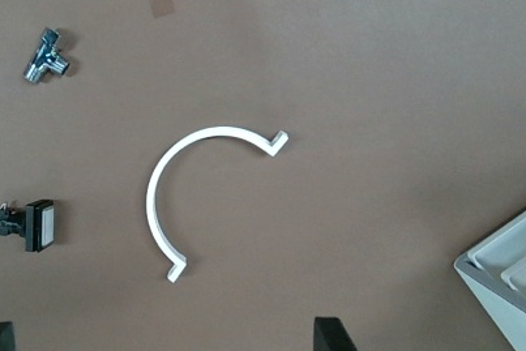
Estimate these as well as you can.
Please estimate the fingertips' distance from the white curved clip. Around 380 millimeters
